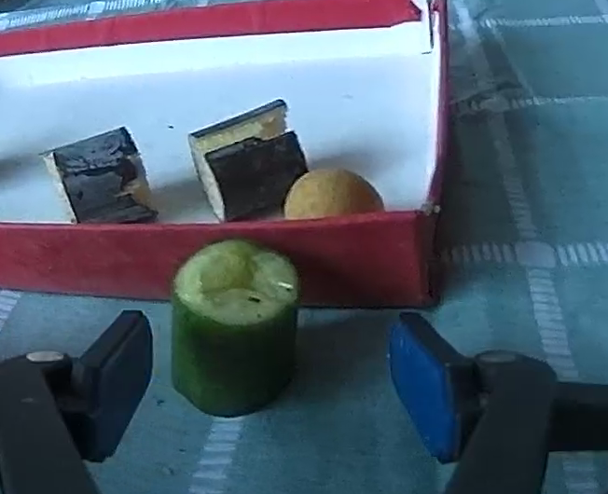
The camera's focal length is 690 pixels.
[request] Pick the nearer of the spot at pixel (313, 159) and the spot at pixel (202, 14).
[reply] It looks like the spot at pixel (313, 159) is nearer.
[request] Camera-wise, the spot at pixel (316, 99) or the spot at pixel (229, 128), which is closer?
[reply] The closer one is the spot at pixel (229, 128).
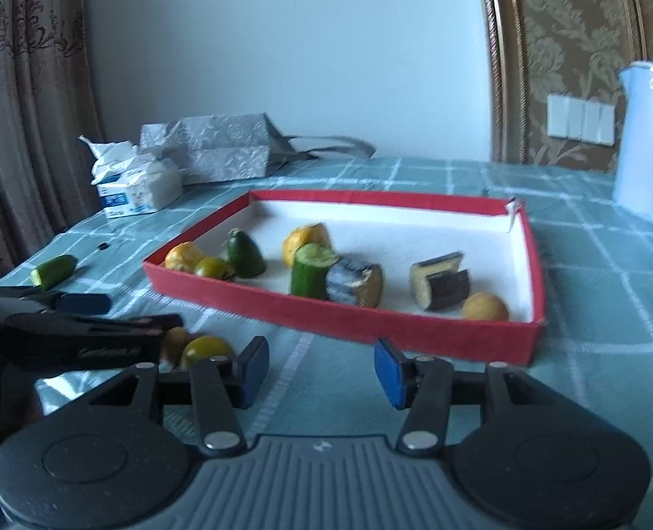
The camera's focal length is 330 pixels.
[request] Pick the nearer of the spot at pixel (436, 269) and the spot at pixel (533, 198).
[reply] It looks like the spot at pixel (436, 269) is nearer.
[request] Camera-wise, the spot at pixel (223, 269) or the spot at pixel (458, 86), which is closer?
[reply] The closer one is the spot at pixel (223, 269).
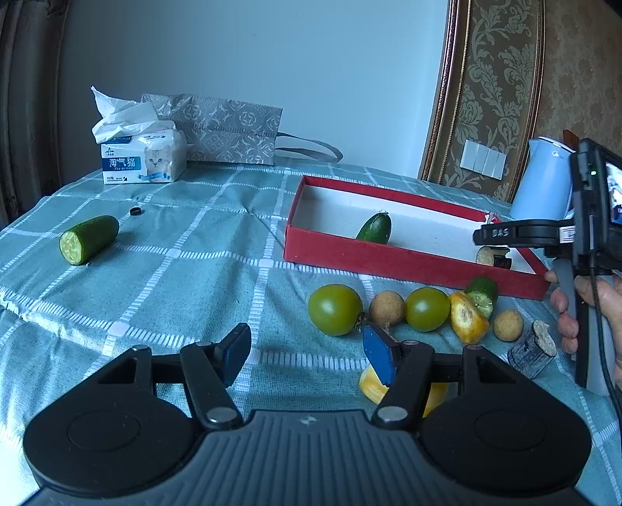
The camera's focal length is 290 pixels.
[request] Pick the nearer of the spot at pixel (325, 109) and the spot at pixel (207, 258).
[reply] It looks like the spot at pixel (207, 258) is nearer.
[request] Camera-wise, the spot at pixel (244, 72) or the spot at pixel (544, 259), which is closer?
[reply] The closer one is the spot at pixel (544, 259).
